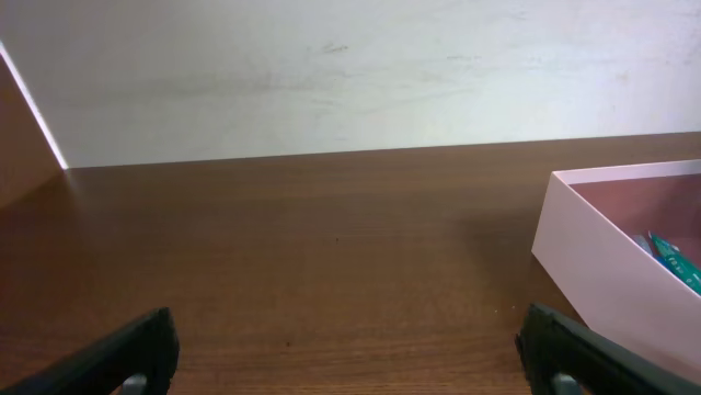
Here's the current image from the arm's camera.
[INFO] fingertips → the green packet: 37.0 centimeters
